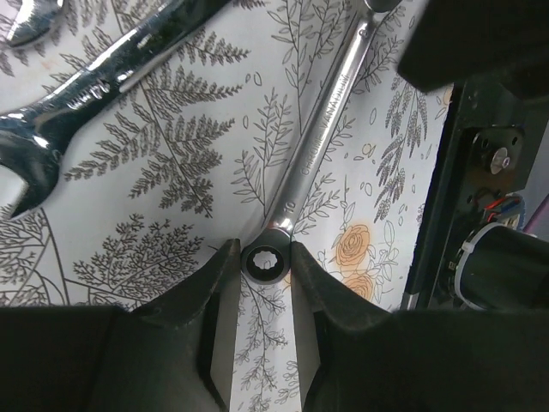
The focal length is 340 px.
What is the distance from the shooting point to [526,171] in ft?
0.921

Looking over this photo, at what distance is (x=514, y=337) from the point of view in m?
0.032

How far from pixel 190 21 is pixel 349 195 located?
0.366 feet

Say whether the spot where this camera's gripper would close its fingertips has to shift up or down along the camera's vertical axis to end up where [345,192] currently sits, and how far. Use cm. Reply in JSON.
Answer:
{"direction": "up", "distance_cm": 2.7}

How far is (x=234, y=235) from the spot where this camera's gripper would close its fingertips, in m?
0.015

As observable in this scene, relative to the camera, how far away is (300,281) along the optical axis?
0.099 meters

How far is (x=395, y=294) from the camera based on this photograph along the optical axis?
238 mm

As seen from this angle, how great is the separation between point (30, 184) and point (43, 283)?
37 mm

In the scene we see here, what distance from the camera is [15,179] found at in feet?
0.323

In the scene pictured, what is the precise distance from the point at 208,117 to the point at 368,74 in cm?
8.2

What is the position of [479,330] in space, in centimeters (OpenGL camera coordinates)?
(2.0, -1.2, -3.2)

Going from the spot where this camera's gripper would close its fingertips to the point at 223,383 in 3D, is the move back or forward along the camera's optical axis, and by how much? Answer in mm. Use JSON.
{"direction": "back", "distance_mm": 54}

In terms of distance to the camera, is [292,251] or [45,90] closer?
[45,90]

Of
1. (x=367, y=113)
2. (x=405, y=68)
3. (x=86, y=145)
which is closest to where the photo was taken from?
(x=405, y=68)

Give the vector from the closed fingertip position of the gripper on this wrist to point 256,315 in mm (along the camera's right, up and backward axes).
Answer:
(-4, -37, -25)

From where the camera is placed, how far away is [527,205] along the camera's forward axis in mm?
306

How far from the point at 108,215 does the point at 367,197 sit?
13.1 cm

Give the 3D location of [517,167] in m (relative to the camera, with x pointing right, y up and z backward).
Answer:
(0.203, 0.034, -0.270)

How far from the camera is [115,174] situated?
0.379 ft

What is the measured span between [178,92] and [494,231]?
0.235 meters

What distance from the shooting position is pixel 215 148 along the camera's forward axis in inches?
5.16

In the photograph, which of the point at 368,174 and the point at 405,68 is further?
the point at 368,174

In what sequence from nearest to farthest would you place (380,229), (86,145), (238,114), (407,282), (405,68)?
(405,68) < (86,145) < (238,114) < (380,229) < (407,282)

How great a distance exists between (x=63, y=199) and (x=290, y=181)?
85 mm

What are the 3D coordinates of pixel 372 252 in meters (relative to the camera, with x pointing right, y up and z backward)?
(0.065, -0.027, -0.207)

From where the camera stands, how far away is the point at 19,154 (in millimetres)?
97

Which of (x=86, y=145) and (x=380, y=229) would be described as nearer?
(x=86, y=145)
